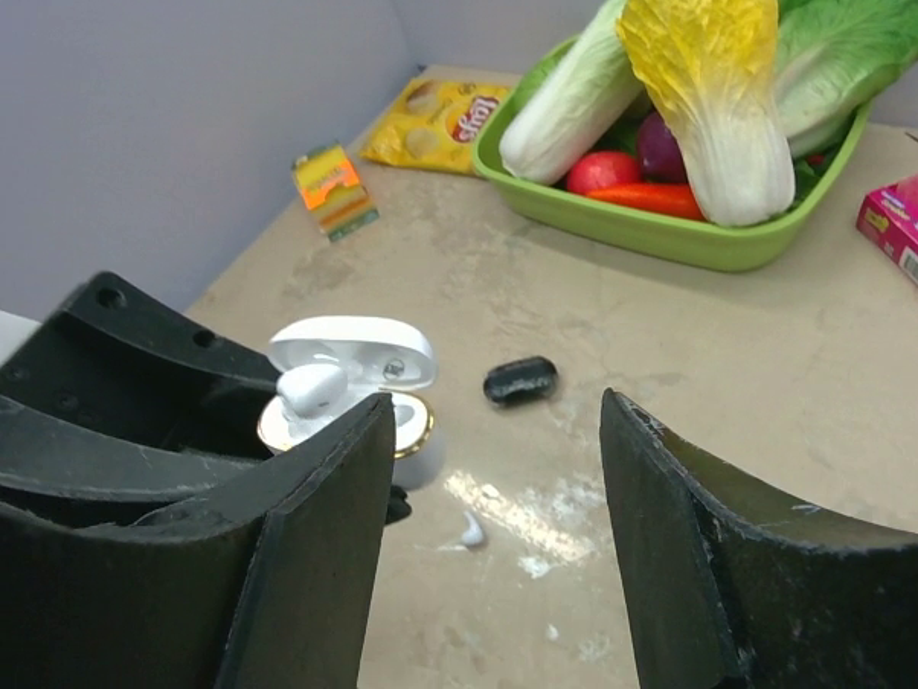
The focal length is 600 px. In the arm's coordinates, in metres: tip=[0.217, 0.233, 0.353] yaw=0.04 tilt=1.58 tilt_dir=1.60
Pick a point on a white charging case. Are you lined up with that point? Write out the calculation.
White charging case: at (385, 354)
Going straight down, the gripper lands at: (640, 673)
Gap right in the picture ≈ -0.032 m
Gap up in the picture ≈ 0.023 m
Picture right, in the arm's axes = (cos(yaw), sin(yaw)) = (cos(0.04), sin(0.04)) = (0.999, 0.040)
Picture up, in the arm's axes = (-sin(yaw), cos(yaw)) = (-0.040, 0.999)
Move = gap right × picture right + gap up × picture up = -0.032 × (0.999, 0.040) + 0.023 × (-0.040, 0.999) = (-0.033, 0.022) m
New position = tip + move = (0.217, 0.233) + (-0.033, 0.022) = (0.184, 0.255) m
Length of the move = √((-0.033)² + 0.022²) = 0.040 m
Lined up (within 0.02 m)? 0.040 ≥ 0.02, so no
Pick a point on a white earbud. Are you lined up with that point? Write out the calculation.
White earbud: at (310, 387)
Going straight down, the gripper lands at: (640, 673)
Gap right in the picture ≈ -0.053 m
Gap up in the picture ≈ 0.015 m
Picture right, in the arm's axes = (cos(yaw), sin(yaw)) = (cos(0.04), sin(0.04)) = (0.999, 0.040)
Picture up, in the arm's axes = (-sin(yaw), cos(yaw)) = (-0.040, 0.999)
Move = gap right × picture right + gap up × picture up = -0.053 × (0.999, 0.040) + 0.015 × (-0.040, 0.999) = (-0.054, 0.013) m
New position = tip + move = (0.217, 0.233) + (-0.054, 0.013) = (0.163, 0.246) m
Length of the move = √((-0.054)² + 0.013²) = 0.056 m
Lined up (within 0.02 m)? 0.056 ≥ 0.02, so no
